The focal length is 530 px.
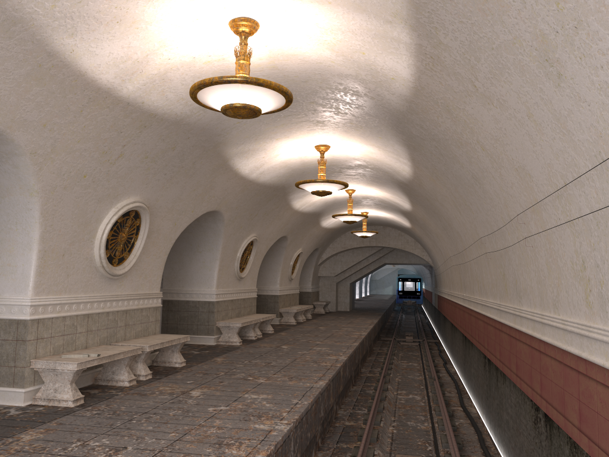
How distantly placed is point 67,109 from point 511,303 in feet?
18.4

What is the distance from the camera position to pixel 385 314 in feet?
86.4

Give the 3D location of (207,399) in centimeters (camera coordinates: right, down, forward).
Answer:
(-120, 211, 652)

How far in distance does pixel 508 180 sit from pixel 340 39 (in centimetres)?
215

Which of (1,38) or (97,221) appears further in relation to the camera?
(97,221)

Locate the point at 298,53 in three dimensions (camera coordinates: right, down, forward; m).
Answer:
(-0.07, -1.94, 5.86)

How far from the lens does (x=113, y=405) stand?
6124mm

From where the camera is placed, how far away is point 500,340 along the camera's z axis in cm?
744

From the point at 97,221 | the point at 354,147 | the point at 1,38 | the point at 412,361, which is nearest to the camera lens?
the point at 1,38

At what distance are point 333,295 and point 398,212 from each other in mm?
9493

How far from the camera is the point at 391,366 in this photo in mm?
15302

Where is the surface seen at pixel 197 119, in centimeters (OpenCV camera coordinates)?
(-147, -151, 728)

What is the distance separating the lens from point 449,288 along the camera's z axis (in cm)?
1677

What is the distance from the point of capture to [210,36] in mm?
5430

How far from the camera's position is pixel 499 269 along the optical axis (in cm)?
717

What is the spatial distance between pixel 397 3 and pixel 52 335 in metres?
5.49

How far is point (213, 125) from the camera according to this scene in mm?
7696

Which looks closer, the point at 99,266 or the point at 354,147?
the point at 99,266

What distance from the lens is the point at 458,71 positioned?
4328 millimetres

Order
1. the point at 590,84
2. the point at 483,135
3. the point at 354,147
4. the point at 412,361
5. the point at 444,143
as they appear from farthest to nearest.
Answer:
1. the point at 412,361
2. the point at 354,147
3. the point at 444,143
4. the point at 483,135
5. the point at 590,84

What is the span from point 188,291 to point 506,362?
741 centimetres

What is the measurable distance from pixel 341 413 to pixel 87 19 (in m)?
8.08
